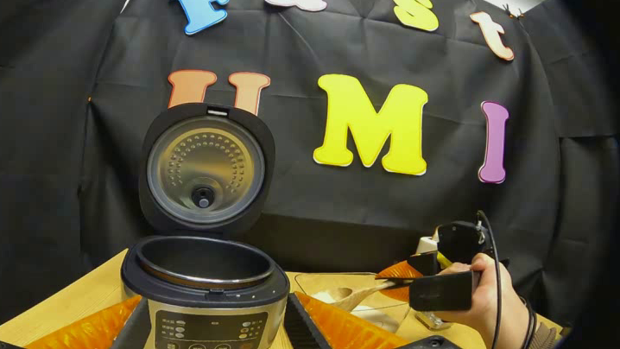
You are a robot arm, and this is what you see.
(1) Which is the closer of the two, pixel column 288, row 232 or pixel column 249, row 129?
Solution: Pixel column 249, row 129.
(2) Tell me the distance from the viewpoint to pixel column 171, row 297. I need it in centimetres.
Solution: 20.8 centimetres.
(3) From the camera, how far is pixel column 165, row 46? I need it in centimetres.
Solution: 74.0 centimetres.
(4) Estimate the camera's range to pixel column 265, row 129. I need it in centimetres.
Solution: 41.1 centimetres.
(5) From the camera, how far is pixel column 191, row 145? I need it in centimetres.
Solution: 38.3 centimetres.
